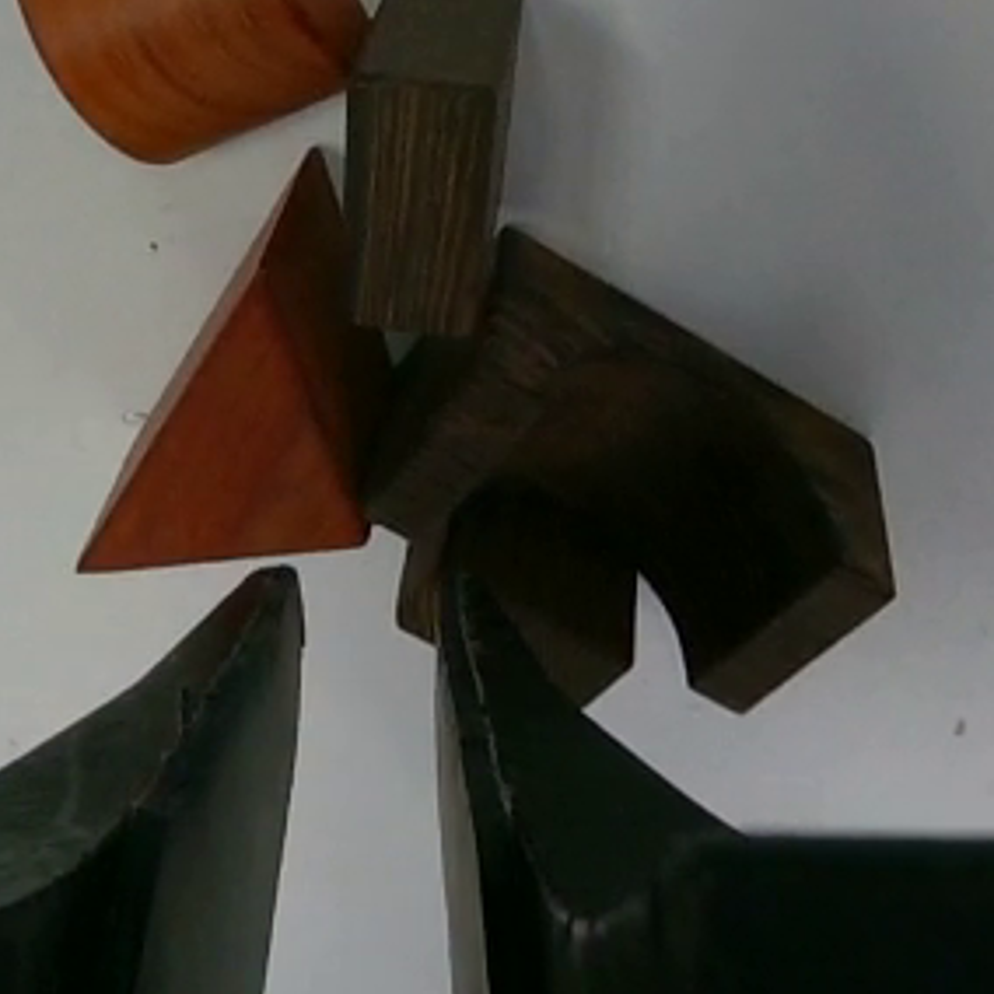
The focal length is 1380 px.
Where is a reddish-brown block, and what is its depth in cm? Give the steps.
Position in the image: (239, 470)
Edges: (188, 355), (363, 449)
Size in pixels = √((363 − 188)² + (449 − 355)²) = 199 px
Real size ≈ 2.3 cm
Distance = focal length × real size ÷ size in pixels = 1380 × 2.3 ÷ 199 = 15.9 cm
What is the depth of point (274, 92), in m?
0.151
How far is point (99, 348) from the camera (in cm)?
19.6
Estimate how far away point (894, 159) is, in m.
0.159
